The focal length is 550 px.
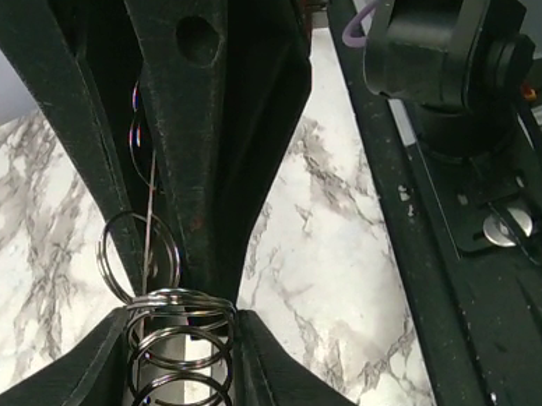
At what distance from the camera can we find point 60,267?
1.759 feet

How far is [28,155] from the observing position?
0.656 metres

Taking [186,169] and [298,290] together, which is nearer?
[186,169]

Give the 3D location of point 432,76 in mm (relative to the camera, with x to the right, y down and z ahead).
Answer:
(92, -72, 335)

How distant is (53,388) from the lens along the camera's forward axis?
0.084 m

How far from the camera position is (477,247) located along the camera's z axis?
15.51 inches

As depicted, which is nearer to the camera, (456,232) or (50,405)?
(50,405)

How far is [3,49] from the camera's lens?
0.108 metres

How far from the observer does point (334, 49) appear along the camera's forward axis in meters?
0.553

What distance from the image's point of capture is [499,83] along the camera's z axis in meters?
0.328

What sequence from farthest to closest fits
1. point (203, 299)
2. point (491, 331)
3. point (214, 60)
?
point (491, 331) > point (203, 299) > point (214, 60)

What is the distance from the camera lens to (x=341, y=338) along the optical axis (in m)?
0.398

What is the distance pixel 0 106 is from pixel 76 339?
0.409 m

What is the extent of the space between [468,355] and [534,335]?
4.1 cm

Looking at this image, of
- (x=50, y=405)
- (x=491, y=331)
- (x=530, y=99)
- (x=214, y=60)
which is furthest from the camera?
(x=530, y=99)

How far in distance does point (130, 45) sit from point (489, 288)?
1.074 feet

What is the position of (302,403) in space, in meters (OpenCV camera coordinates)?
(0.005, 0.030, 0.081)

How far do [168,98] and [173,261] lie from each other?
0.042m

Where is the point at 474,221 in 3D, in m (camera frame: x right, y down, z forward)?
(0.142, 0.014, 0.405)

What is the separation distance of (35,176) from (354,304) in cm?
42.0

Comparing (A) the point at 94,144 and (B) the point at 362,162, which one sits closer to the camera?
(A) the point at 94,144

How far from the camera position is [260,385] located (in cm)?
8.9

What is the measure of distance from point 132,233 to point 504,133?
1.136ft
